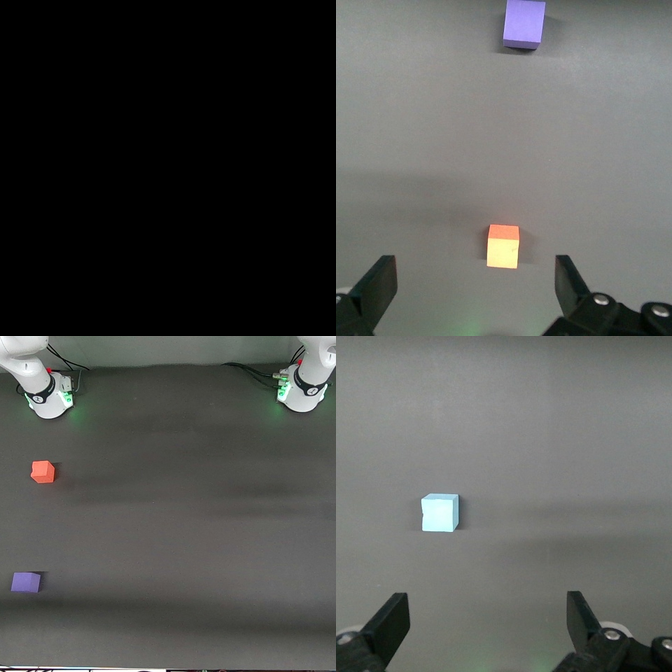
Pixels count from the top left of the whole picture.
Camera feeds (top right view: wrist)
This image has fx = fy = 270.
Operator: Looking at this photo, what's the depth of the purple block seen at (524, 24) (inches)? Round it. Format: JSON
Robot: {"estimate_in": 17}
Operator: The purple block seen at (524, 24) is how far from the orange block seen at (503, 246) (inches)? Round it. Format: JSON
Robot: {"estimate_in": 15}
